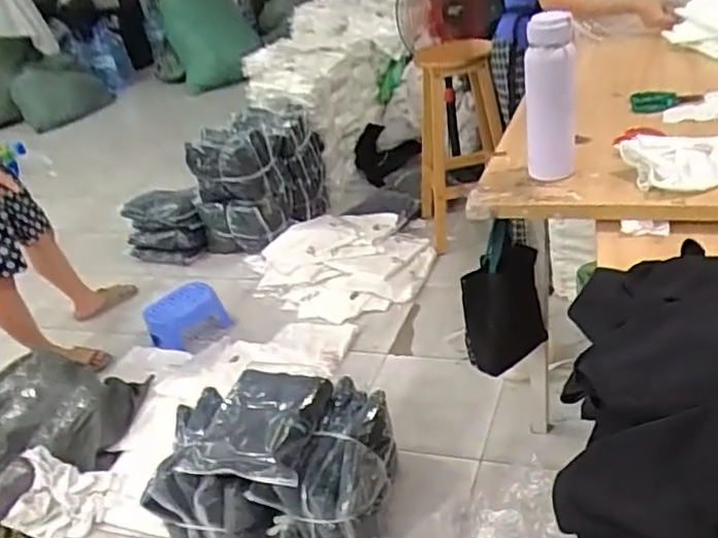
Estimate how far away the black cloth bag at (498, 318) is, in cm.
142.2
